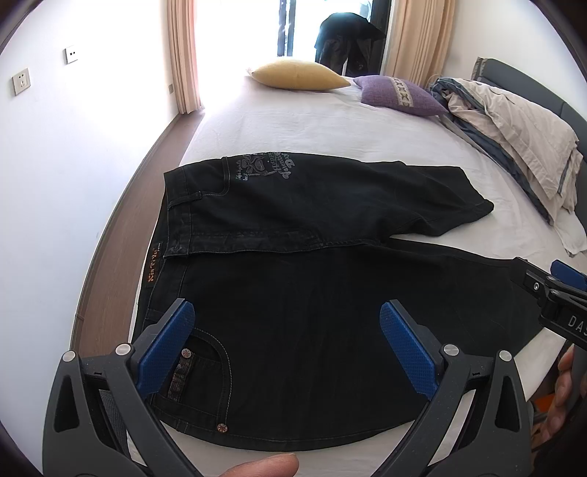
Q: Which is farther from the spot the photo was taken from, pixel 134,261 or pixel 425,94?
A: Pixel 134,261
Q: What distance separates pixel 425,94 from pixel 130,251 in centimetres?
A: 194.9 centimetres
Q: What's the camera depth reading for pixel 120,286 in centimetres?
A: 100.0 centimetres
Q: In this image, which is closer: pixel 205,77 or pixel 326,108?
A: Pixel 326,108
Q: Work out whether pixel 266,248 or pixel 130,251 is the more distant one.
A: Pixel 130,251
